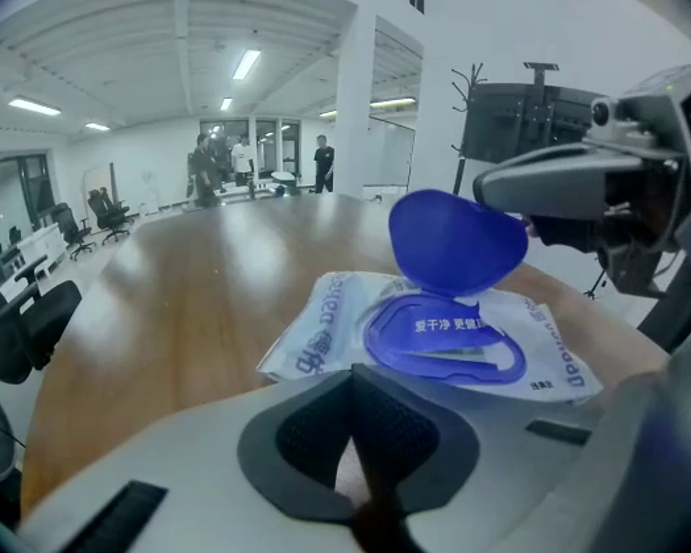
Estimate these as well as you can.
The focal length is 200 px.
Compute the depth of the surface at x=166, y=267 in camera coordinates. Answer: 20.7 cm.
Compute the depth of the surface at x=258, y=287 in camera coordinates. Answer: 19.0 cm.
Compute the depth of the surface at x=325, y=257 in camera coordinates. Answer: 25.5 cm.
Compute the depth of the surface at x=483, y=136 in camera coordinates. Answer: 118.5 cm.
